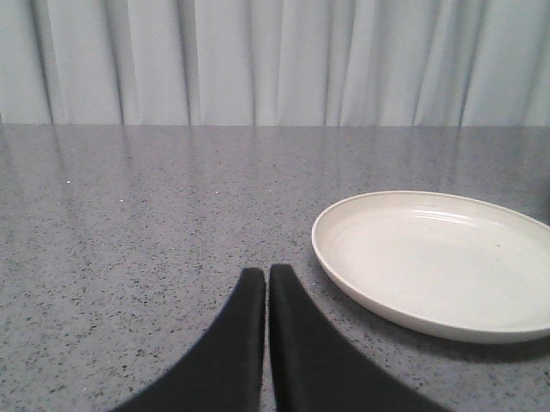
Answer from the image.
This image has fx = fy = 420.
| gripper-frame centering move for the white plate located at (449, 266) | 15 centimetres right, then 11 centimetres down |
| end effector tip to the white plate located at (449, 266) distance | 26 centimetres |
